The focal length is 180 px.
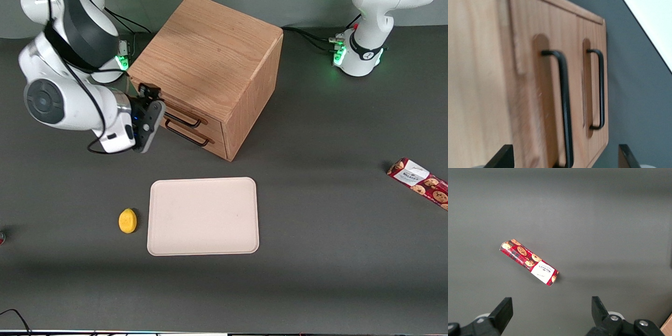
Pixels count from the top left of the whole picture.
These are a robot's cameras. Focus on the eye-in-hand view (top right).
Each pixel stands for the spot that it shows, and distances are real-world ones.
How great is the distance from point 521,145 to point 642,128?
351mm

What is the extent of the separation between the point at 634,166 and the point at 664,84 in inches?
14.23

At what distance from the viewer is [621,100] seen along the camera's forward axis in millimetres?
459

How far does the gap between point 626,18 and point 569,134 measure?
1.084 feet

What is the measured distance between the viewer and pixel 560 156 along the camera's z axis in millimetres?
268

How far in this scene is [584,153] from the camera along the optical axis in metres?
0.35

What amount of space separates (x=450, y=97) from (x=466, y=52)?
72 millimetres

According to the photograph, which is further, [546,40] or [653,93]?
[653,93]

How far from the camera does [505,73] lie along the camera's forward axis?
0.615 feet

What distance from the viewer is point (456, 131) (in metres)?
0.25

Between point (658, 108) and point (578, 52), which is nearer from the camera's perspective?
point (578, 52)

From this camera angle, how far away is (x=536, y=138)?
225 mm

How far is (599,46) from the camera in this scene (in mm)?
417

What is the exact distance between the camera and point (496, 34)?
0.18 meters

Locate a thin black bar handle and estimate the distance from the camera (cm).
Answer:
(566, 114), 23.0 cm

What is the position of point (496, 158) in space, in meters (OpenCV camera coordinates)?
(-0.042, 0.049, 0.121)

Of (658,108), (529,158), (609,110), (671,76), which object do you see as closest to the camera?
(529,158)

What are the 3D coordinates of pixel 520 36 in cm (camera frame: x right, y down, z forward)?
(-4.3, -5.2, 20.2)
